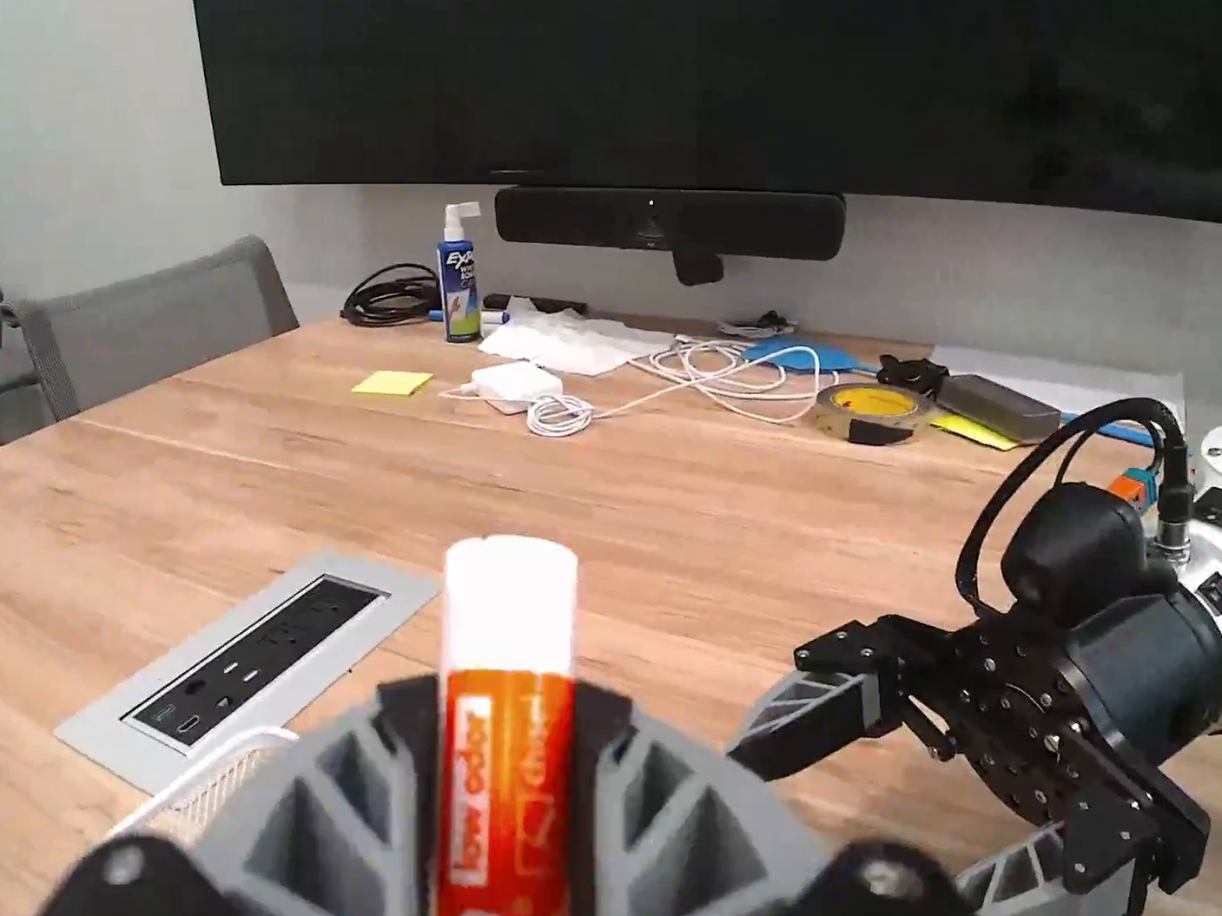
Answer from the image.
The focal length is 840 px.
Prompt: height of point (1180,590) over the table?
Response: about 6.6 inches

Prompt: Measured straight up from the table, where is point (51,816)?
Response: about 0.0 inches

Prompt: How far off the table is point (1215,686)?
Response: about 5.7 inches

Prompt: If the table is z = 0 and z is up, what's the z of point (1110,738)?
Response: about 5.8 inches

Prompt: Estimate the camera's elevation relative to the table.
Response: about 13.0 inches

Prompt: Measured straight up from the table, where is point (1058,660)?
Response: about 6.3 inches

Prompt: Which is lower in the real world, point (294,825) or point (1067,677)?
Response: point (1067,677)

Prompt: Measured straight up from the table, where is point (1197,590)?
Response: about 6.7 inches

